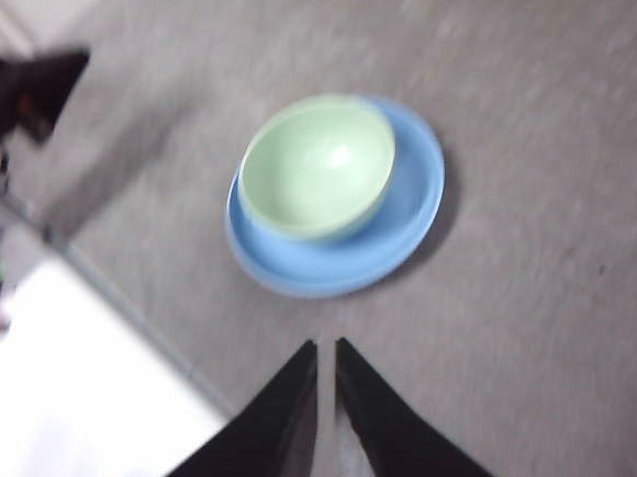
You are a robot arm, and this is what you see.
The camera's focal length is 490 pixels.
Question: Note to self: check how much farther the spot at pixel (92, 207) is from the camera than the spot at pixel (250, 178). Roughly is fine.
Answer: 107 mm

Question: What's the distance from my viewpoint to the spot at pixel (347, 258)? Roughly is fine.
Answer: 419 mm

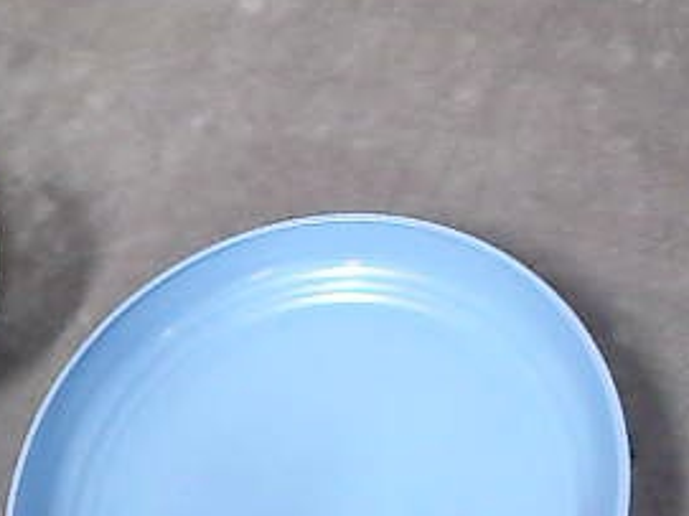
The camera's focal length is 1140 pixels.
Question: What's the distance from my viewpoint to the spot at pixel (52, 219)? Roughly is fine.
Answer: 488 mm

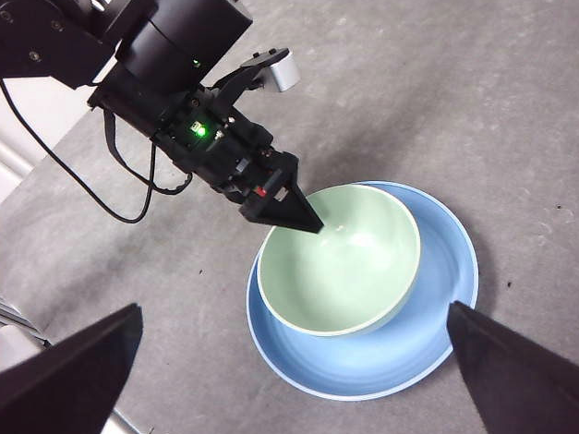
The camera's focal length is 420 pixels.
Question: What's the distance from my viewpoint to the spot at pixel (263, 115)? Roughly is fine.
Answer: 570 mm

